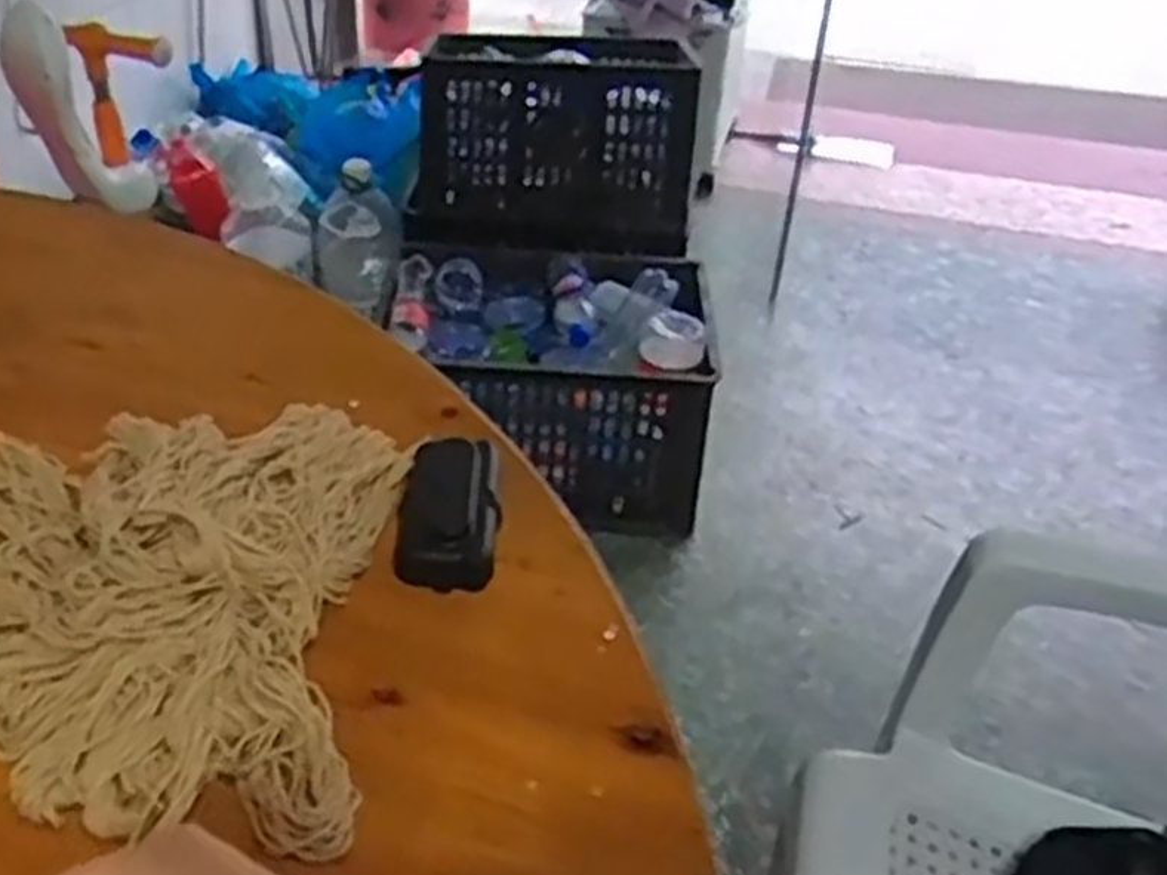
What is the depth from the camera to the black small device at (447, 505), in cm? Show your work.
Opposite edges: (445, 438), (445, 593)
Real span across the view ≈ 8.4 cm
Span in pixels = 593 − 438 = 155 px
Focal length ≈ 1190 px
Depth = focal length × real span / span in pixels = 1190 × 8.4 / 155 = 64.5 cm
